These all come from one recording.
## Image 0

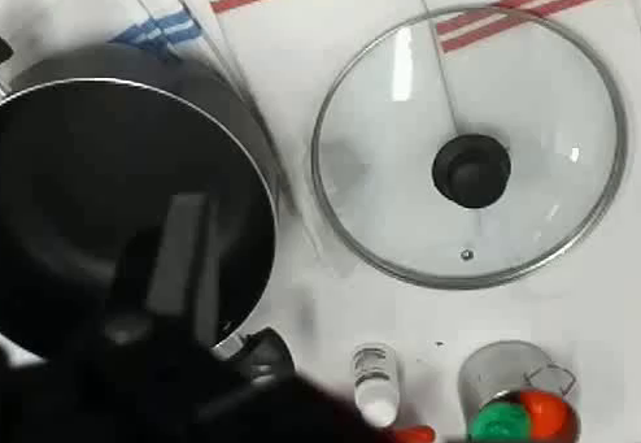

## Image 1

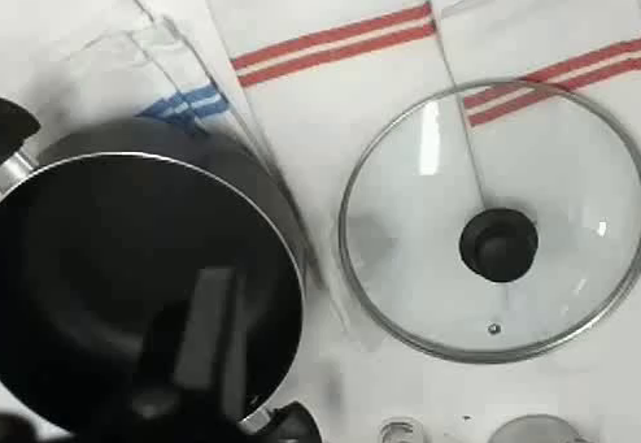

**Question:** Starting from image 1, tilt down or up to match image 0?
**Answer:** down

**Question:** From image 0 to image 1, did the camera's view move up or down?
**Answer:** up

